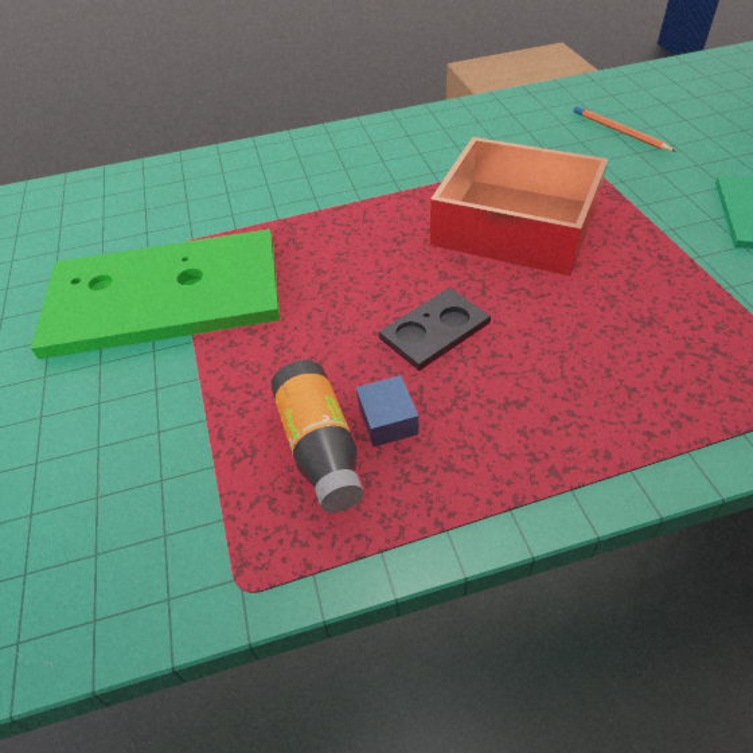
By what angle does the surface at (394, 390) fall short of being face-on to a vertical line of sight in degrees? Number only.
0
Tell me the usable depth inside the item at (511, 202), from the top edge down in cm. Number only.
5
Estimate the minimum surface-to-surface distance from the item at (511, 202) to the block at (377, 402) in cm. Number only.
19
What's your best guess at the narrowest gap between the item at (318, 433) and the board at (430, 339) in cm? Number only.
7
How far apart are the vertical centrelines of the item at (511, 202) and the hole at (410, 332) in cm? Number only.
19
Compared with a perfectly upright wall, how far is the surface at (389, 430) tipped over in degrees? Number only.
1
